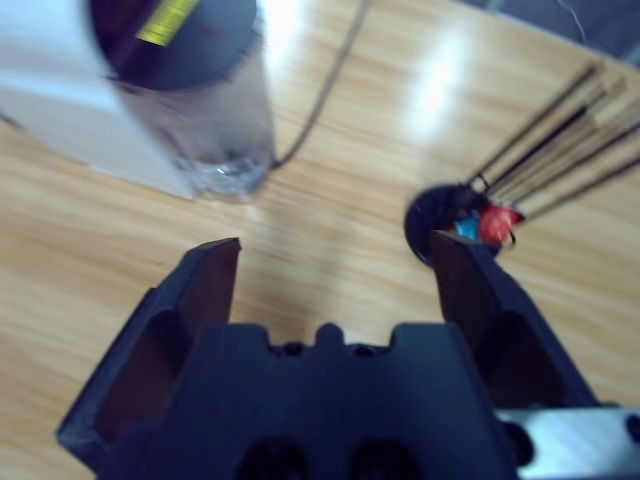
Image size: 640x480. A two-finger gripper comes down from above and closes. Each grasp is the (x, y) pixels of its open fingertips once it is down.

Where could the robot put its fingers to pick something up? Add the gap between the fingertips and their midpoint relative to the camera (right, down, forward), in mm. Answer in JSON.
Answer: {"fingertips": [[569, 152], [587, 172]], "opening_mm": 29, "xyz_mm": [271, -100, 317]}

